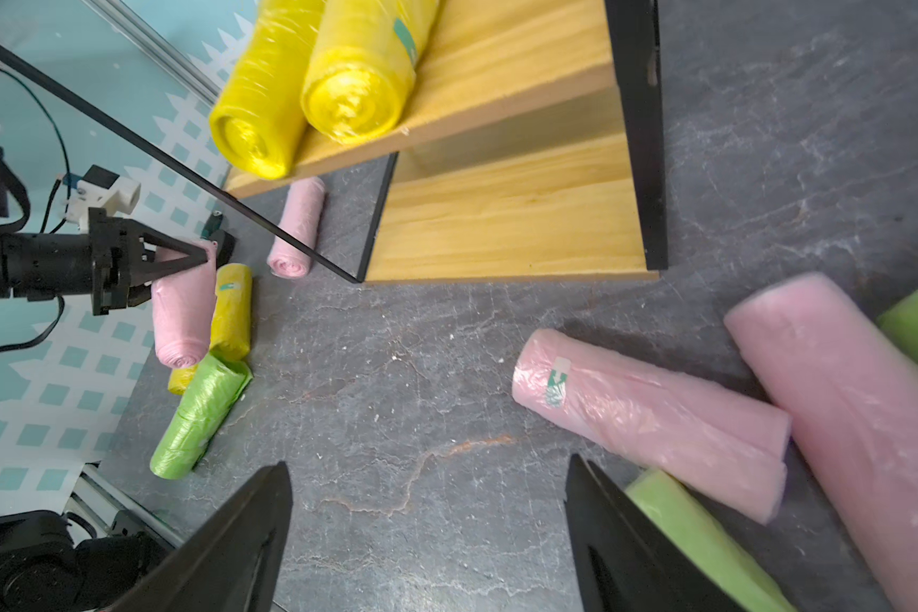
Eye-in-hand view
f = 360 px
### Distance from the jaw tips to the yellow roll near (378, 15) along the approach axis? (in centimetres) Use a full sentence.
Only counting the approach direction, the yellow roll near (378, 15) is forward of the fingertip plane by 13.9 cm.

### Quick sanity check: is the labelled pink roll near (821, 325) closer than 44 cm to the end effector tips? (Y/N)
Y

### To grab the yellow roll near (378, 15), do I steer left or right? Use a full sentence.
To reach the yellow roll near (378, 15), the hand has to go left.

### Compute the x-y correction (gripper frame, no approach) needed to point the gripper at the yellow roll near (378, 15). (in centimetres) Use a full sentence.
The in-plane displacement from the gripper axis to the yellow roll near (378, 15) amounts to 2.2 cm left and 12.0 cm up.

